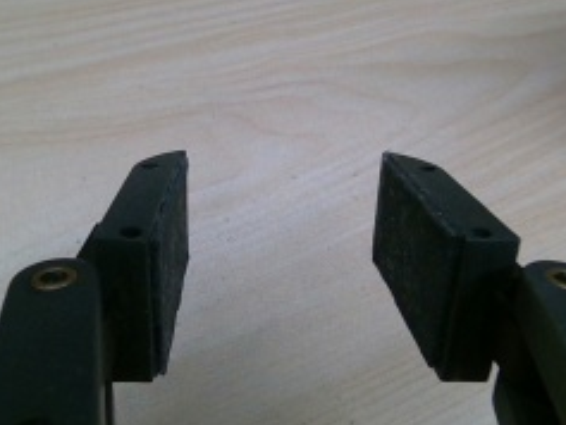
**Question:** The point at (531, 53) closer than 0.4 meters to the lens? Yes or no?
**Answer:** yes

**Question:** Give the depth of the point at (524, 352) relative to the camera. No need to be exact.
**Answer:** 0.08 meters

